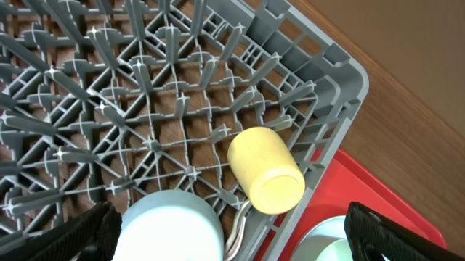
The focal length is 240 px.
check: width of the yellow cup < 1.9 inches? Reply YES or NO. NO
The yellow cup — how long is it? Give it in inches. 4
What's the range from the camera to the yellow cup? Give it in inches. 9
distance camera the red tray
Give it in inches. 15
